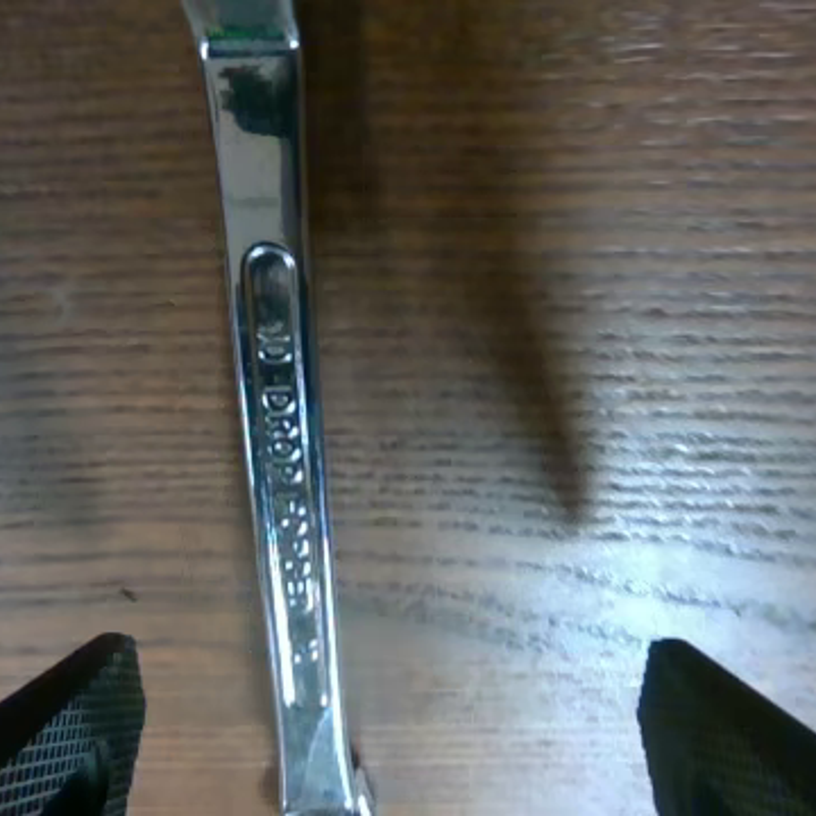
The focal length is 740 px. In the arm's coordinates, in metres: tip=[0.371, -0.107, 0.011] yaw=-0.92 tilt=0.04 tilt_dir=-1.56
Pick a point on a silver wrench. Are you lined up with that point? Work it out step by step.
Silver wrench: pixel (248, 37)
Where the gripper would land: (386, 571)
Gap right in the picture ≈ -0.016 m
Gap up in the picture ≈ 0.074 m
Picture right, in the arm's axes = (cos(yaw), sin(yaw)) = (cos(-0.92), sin(-0.92)) = (0.606, -0.796)
Picture up, in the arm's axes = (-sin(yaw), cos(yaw)) = (0.796, 0.606)
Move = gap right * picture right + gap up * picture up = -0.016 * (0.606, -0.796) + 0.074 * (0.796, 0.606) = (0.049, 0.058) m
New position = tip + move = (0.371, -0.107) + (0.049, 0.058) = (0.420, -0.049) m
Length of the move = sqrt(0.049^2 + 0.058^2) = 0.076 m
Lined up (within 0.02 m)? 0.076 >= 0.02, so no
